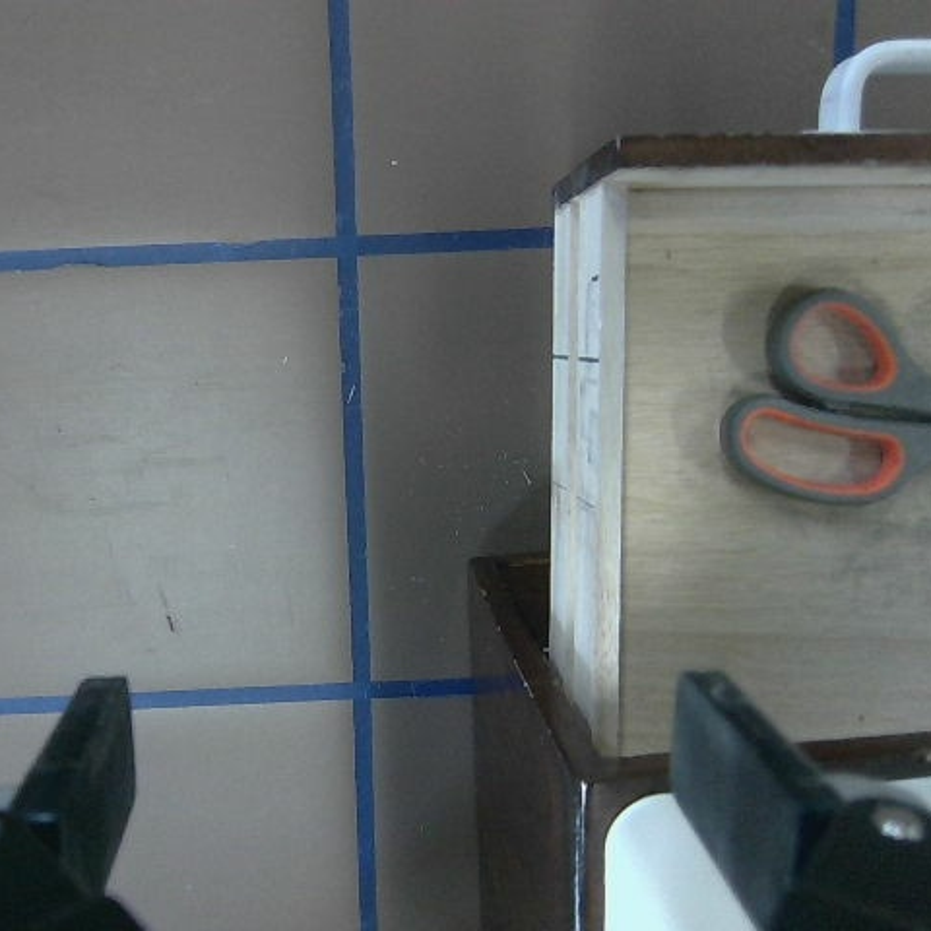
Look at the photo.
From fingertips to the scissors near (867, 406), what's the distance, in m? roughly 0.260 m
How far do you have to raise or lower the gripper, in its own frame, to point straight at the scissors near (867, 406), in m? up: 0.023 m
